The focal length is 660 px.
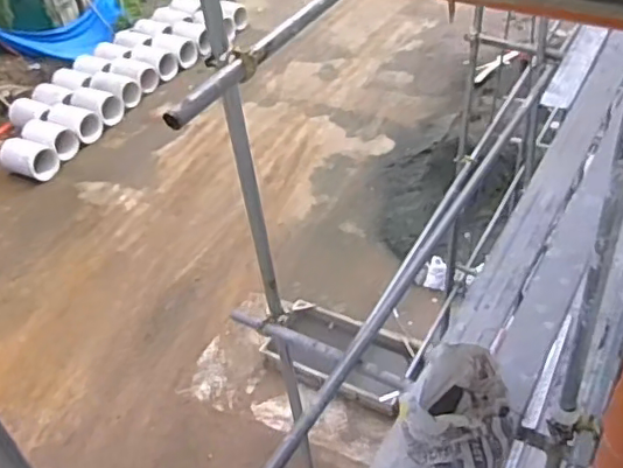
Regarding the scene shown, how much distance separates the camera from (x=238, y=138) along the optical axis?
73.15 inches

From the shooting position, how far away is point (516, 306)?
2060 millimetres

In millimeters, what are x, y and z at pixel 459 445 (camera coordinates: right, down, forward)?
(385, 546, 1654)

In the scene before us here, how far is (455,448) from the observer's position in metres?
1.650

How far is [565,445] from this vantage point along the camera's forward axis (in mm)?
1844

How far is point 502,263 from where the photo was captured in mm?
2352

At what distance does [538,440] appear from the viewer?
1.883 meters

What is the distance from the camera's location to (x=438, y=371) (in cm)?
153.7

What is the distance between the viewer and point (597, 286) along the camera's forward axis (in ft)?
4.964

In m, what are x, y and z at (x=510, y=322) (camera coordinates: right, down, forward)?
(0.637, 0.283, 2.034)

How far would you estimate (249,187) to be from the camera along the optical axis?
1989 mm

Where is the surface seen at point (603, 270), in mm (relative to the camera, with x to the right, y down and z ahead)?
(684, 85, 1473)
